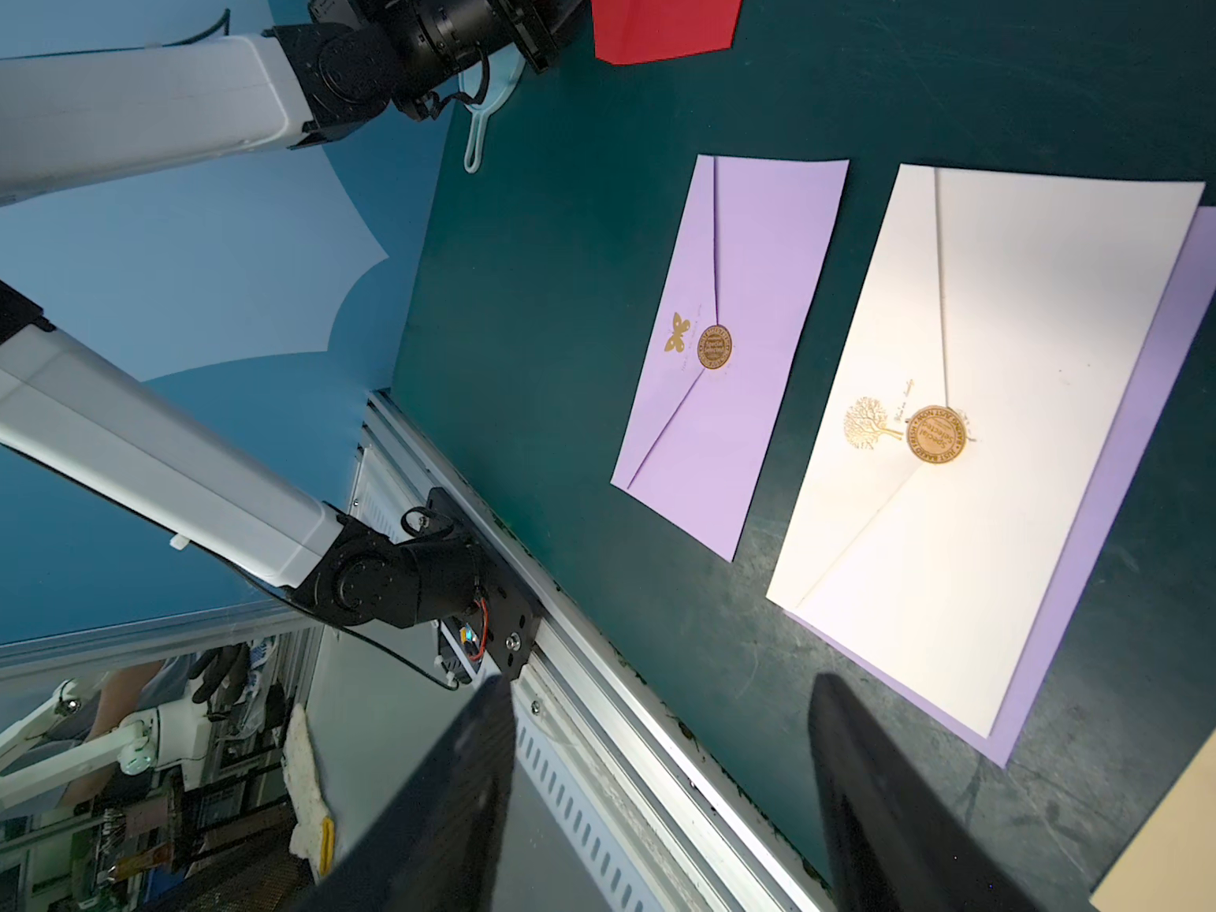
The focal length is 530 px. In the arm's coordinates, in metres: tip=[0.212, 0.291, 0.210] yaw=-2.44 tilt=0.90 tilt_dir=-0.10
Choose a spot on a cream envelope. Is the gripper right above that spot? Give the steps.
Cream envelope: pixel (1019, 269)
Spot straight below the gripper: (939, 574)
Gap right in the picture ≈ 0.041 m
Gap up in the picture ≈ 0.125 m
Picture right, in the arm's axes = (cos(yaw), sin(yaw)) = (cos(-2.44), sin(-2.44)) = (-0.764, -0.645)
Picture up, in the arm's axes = (-sin(yaw), cos(yaw)) = (0.645, -0.764)
Move = gap right × picture right + gap up × picture up = 0.041 × (-0.764, -0.645) + 0.125 × (0.645, -0.764) = (0.049, -0.122) m
New position = tip + move = (0.212, 0.291) + (0.049, -0.122) = (0.261, 0.169) m
Length of the move = √(0.049² + (-0.122)²) = 0.131 m
Lined up (within 0.02 m)? 0.131 ≥ 0.02, so no
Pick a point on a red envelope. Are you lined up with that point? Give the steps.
Red envelope: pixel (667, 10)
Spot straight below the gripper: (939, 574)
Gap right in the picture ≈ -0.152 m
Gap up in the picture ≈ 0.352 m
Picture right, in the arm's axes = (cos(yaw), sin(yaw)) = (cos(-2.44), sin(-2.44)) = (-0.764, -0.645)
Picture up, in the arm's axes = (-sin(yaw), cos(yaw)) = (0.645, -0.764)
Move = gap right × picture right + gap up × picture up = -0.152 × (-0.764, -0.645) + 0.352 × (0.645, -0.764) = (0.343, -0.171) m
New position = tip + move = (0.212, 0.291) + (0.343, -0.171) = (0.555, 0.120) m
Length of the move = √(0.343² + (-0.171)²) = 0.383 m
Lined up (within 0.02 m)? 0.383 ≥ 0.02, so no
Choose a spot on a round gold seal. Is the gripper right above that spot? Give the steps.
Round gold seal: pixel (935, 430)
Spot straight below the gripper: (939, 574)
Gap right in the picture ≈ 0.003 m
Gap up in the picture ≈ 0.062 m
Picture right, in the arm's axes = (cos(yaw), sin(yaw)) = (cos(-2.44), sin(-2.44)) = (-0.764, -0.645)
Picture up, in the arm's axes = (-sin(yaw), cos(yaw)) = (0.645, -0.764)
Move = gap right × picture right + gap up × picture up = 0.003 × (-0.764, -0.645) + 0.062 × (0.645, -0.764) = (0.038, -0.049) m
New position = tip + move = (0.212, 0.291) + (0.038, -0.049) = (0.250, 0.242) m
Length of the move = √(0.038² + (-0.049)²) = 0.062 m
Lined up (within 0.02 m)? 0.062 ≥ 0.02, so no
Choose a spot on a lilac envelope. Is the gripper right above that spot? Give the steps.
Lilac envelope: pixel (761, 207)
Spot straight below the gripper: (939, 574)
Gap right in the picture ≈ -0.083 m
Gap up in the picture ≈ 0.192 m
Picture right, in the arm's axes = (cos(yaw), sin(yaw)) = (cos(-2.44), sin(-2.44)) = (-0.764, -0.645)
Picture up, in the arm's axes = (-sin(yaw), cos(yaw)) = (0.645, -0.764)
Move = gap right × picture right + gap up × picture up = -0.083 × (-0.764, -0.645) + 0.192 × (0.645, -0.764) = (0.187, -0.093) m
New position = tip + move = (0.212, 0.291) + (0.187, -0.093) = (0.399, 0.198) m
Length of the move = √(0.187² + (-0.093)²) = 0.209 m
Lined up (within 0.02 m)? 0.209 ≥ 0.02, so no
